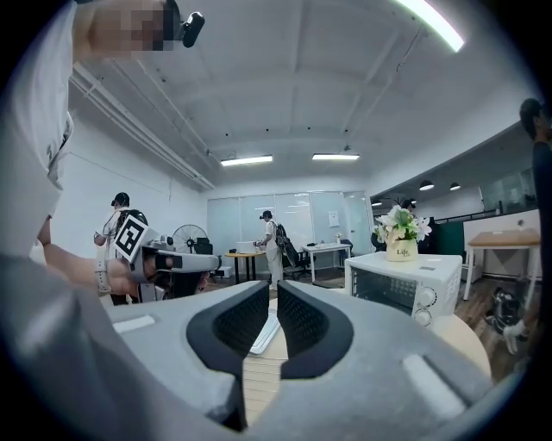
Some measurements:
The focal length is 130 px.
Of point x=239, y=193 and point x=200, y=114, which one is farther from the camera? Tell me briefly.
The farther one is point x=239, y=193.
Of point x=205, y=184 and point x=324, y=139, which one is farther from the camera? Tell me briefly.
The farther one is point x=205, y=184.
What's the length of the vector from point x=239, y=193 to point x=311, y=234? Tell me briefly.
Around 2.6 m.
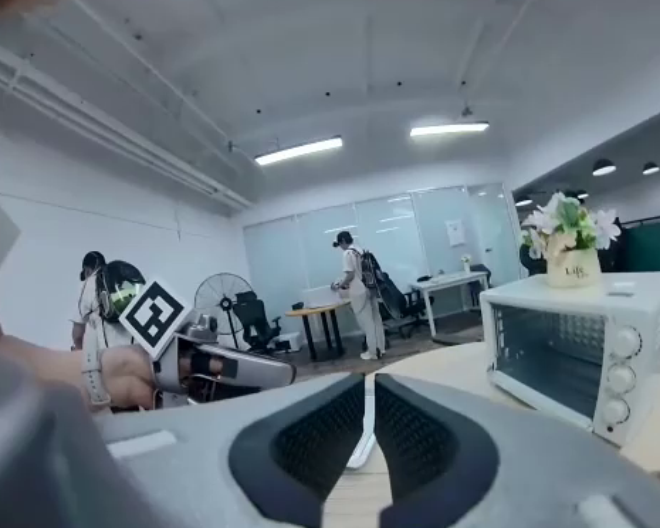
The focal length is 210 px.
Of point x=530, y=118 and point x=199, y=356, which one is farther from the camera? Tell me briefly.
The farther one is point x=530, y=118.
Of point x=334, y=144 and point x=494, y=308, which one is farther from the camera? Tell me briefly.
The farther one is point x=334, y=144.
What's the length of the vector from point x=199, y=356 to point x=334, y=144? Tell me briefly.
Around 3.2 m.
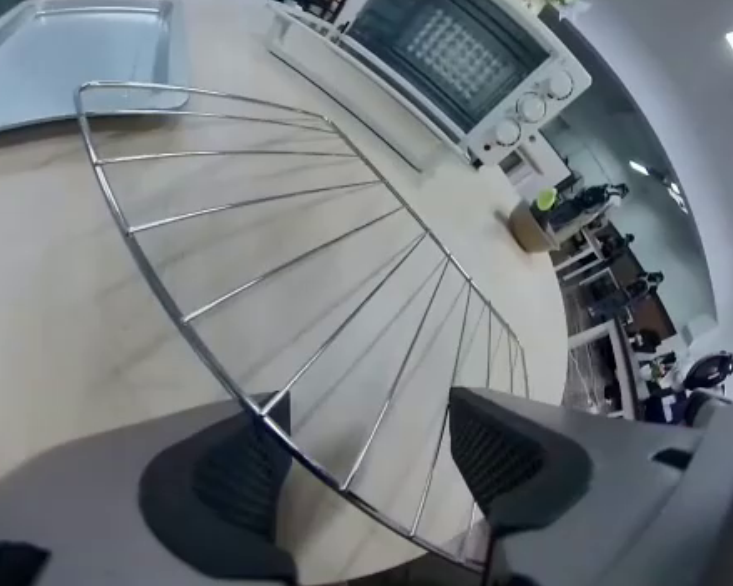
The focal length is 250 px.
Of point x=384, y=139 and point x=533, y=267, which one is farther from the camera? Tell me briefly.
The farther one is point x=533, y=267.
Of point x=306, y=476 and point x=378, y=194, which one is farther from the camera? Tell me briefly.
The farther one is point x=378, y=194.
What's the length of the vector from point x=533, y=267 to point x=378, y=194? Tell me briefly.
Around 0.3 m.
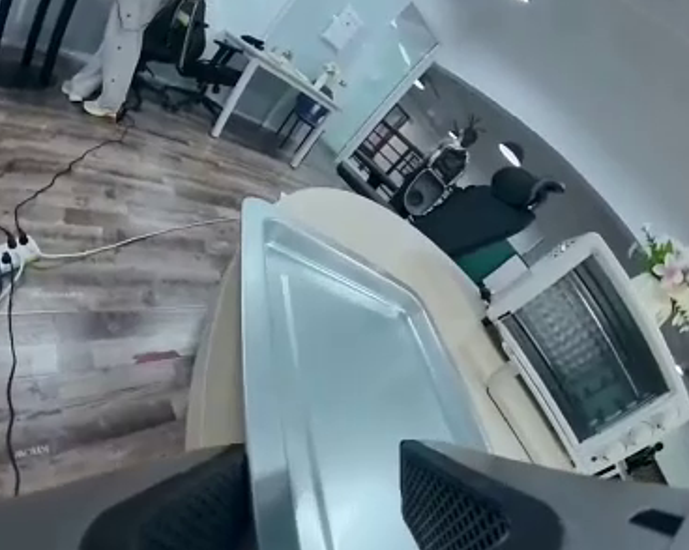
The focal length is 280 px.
Of point x=339, y=500 and point x=381, y=234, which one is farther from the camera? Tell me briefly.
The farther one is point x=381, y=234.
Of point x=186, y=214 and point x=313, y=103, which one is farther from the camera? Tell me briefly.
The farther one is point x=313, y=103.
What's the length of the vector from point x=510, y=90 to point x=186, y=214? Tell me briefly.
Around 4.0 m.
